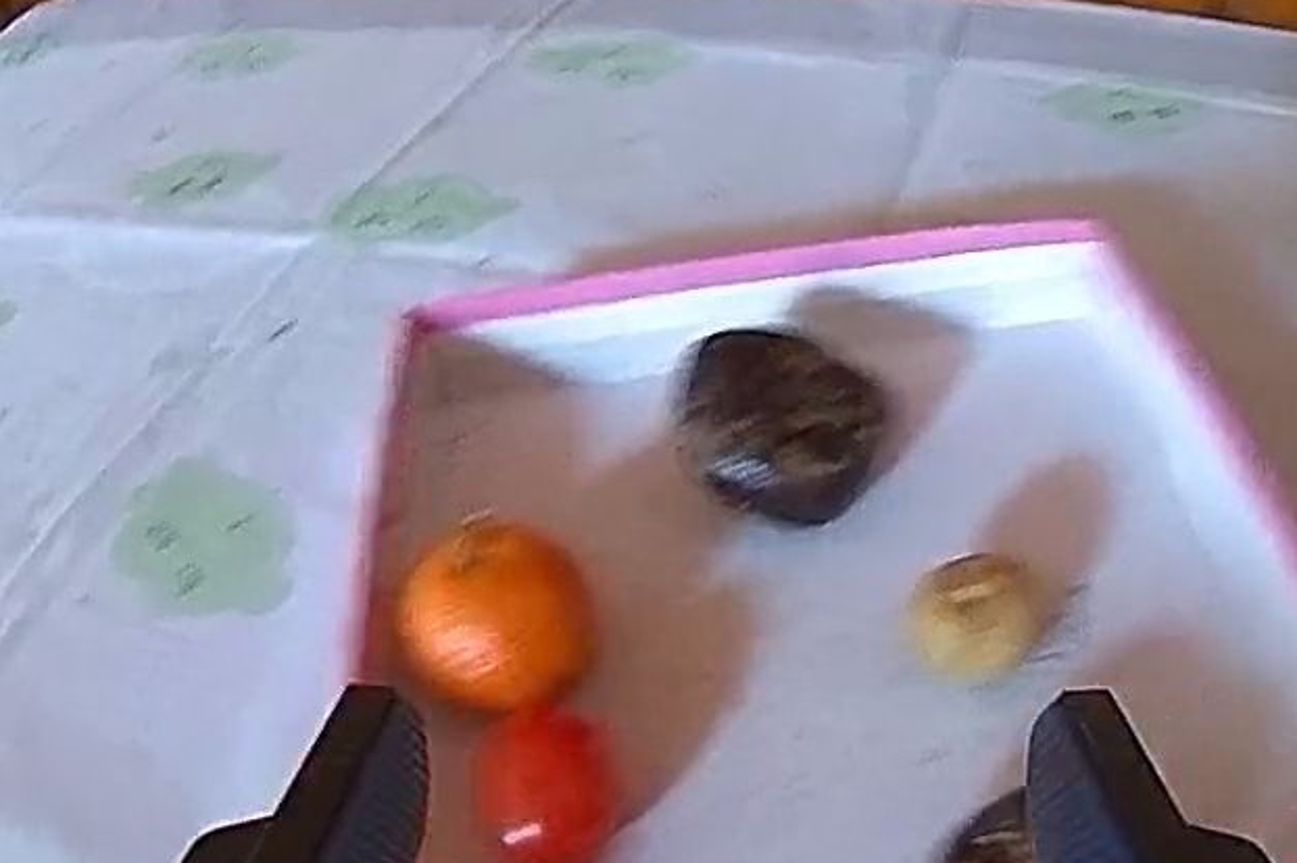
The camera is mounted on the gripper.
Q: If the gripper were directly over the small beige fruit at <968, 615> but should be over the red tomato at <541, 776>, which way should it shift to correct the error, left or right? Return JSON.
A: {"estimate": "left"}
Q: Reading the photo as a north-up map, which of the small beige fruit at <968, 615> or the red tomato at <541, 776> would you reach first when walking in from its northern edge? Return JSON.
A: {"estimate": "the small beige fruit"}
Q: In pixel coordinates, is x of the dark brown rough fruit at <772, 417> minus x of the small beige fruit at <968, 615> positive or negative? Return JSON.
A: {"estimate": "negative"}
Q: To keep a tool well away from the dark brown rough fruit at <772, 417>, on which side of the red tomato at <541, 776> should it wait, right or left in the image? Return JSON.
A: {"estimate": "left"}
Q: Suppose the image is rotated 180 degrees. Which of the dark brown rough fruit at <772, 417> or the small beige fruit at <968, 615> would end up nearer the top edge? Return JSON.
A: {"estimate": "the small beige fruit"}
